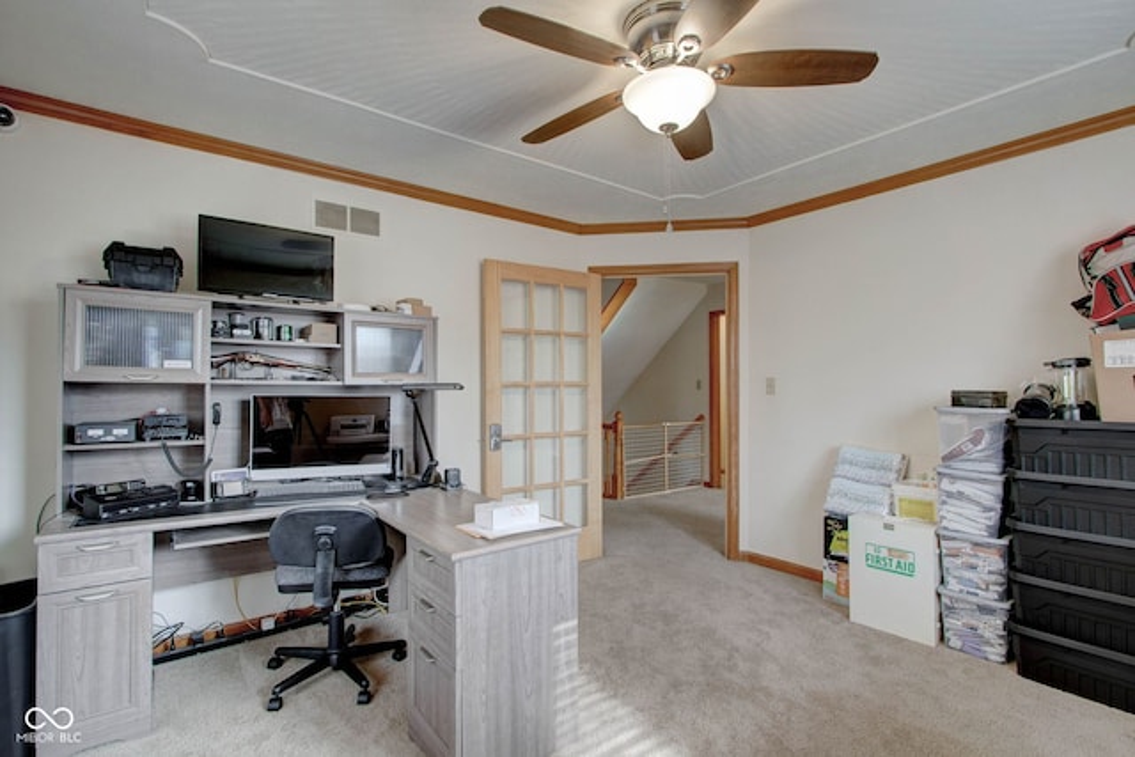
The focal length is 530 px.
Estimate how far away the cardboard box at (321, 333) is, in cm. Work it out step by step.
Edges: (300, 333), (338, 333)
Real size ~ 19.9 cm
Apparent size = 338 - 300 = 38 px
Depth = focal length * real size / apparent size = 530 * 19.9 / 38 = 277.6 cm
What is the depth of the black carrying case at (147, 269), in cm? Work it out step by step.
Edges: (102, 259), (183, 269)
Real size ~ 35.5 cm
Apparent size = sqrt((183 - 102)**2 + (269 - 259)**2) = 82 px
Depth = focal length * real size / apparent size = 530 * 35.5 / 82 = 229.5 cm
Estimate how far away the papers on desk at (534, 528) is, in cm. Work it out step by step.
Edges: (459, 530), (563, 524)
Real size ~ 37.4 cm
Apparent size = sqrt((563 - 459)**2 + (530 - 524)**2) = 104 px
Depth = focal length * real size / apparent size = 530 * 37.4 / 104 = 190.6 cm
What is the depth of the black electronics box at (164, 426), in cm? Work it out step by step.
Edges: (139, 426), (189, 426)
Real size ~ 22.8 cm
Apparent size = 189 - 139 = 50 px
Depth = focal length * real size / apparent size = 530 * 22.8 / 50 = 241.7 cm
